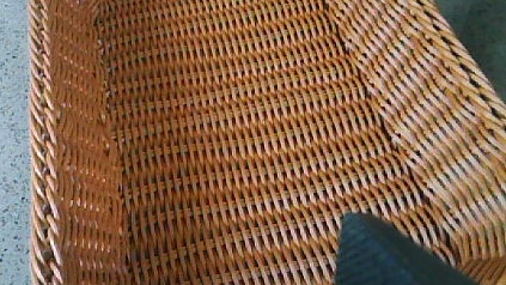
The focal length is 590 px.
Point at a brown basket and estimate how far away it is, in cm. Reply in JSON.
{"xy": [250, 78], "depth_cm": 39.1}
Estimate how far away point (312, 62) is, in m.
0.39
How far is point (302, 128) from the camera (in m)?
0.36
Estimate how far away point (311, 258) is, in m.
0.31
